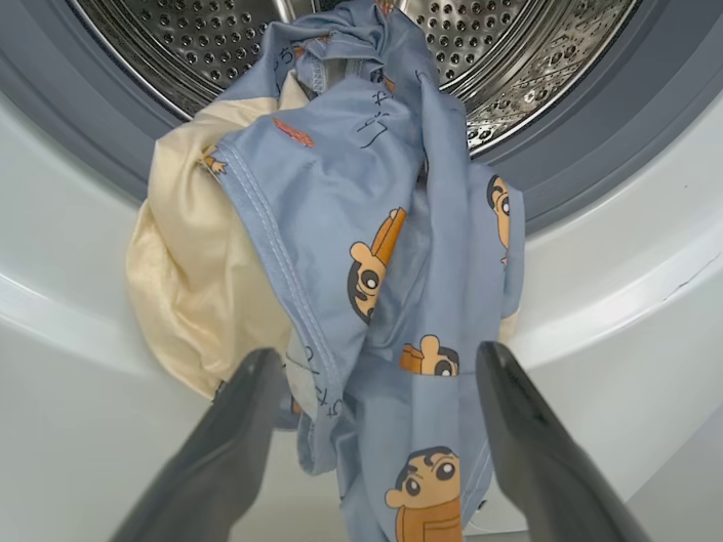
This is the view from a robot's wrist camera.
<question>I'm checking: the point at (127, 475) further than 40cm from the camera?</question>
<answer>No</answer>
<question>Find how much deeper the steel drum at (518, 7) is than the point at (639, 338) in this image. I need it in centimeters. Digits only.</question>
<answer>19</answer>
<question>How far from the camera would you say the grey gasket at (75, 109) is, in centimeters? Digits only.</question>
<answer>18</answer>
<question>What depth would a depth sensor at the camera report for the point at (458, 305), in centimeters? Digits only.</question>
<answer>19</answer>
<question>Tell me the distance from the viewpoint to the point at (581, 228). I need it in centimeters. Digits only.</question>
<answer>24</answer>
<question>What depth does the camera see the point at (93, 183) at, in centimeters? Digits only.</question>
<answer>19</answer>
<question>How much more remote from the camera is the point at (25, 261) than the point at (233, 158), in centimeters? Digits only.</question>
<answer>3</answer>
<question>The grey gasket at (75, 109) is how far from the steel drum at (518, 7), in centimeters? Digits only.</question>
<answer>42</answer>
